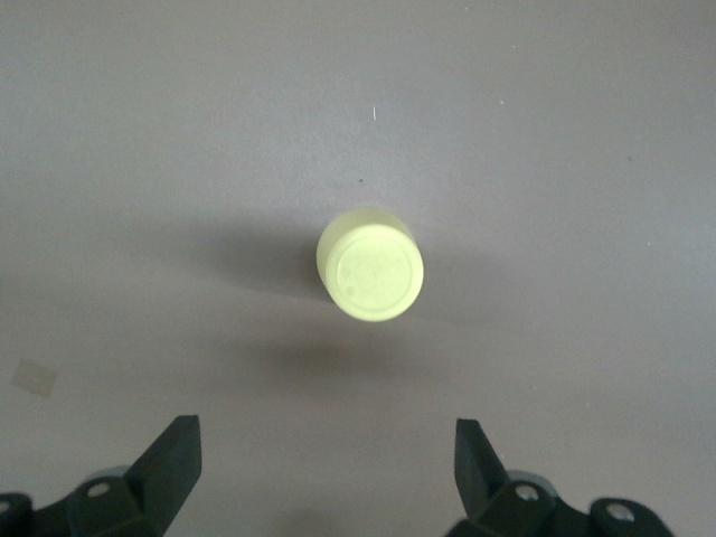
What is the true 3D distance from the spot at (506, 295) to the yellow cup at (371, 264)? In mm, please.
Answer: 143 millimetres
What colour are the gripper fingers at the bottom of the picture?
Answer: The gripper fingers are black.
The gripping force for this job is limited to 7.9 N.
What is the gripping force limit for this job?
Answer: The gripping force limit is 7.9 N.
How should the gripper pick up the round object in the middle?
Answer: Grip gently around its sides.
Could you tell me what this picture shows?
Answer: A pale yellow, cup-like object stands on a plain grey surface, with two dark gripper fingers reaching in from the bottom edge.
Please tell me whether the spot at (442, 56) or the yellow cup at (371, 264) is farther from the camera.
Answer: The spot at (442, 56)
